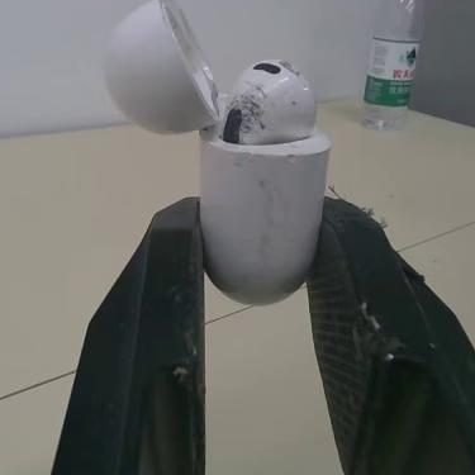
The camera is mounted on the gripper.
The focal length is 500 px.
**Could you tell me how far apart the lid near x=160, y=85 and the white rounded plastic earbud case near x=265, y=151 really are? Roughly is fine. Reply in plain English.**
0.02m or so.

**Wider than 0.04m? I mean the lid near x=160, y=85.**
no

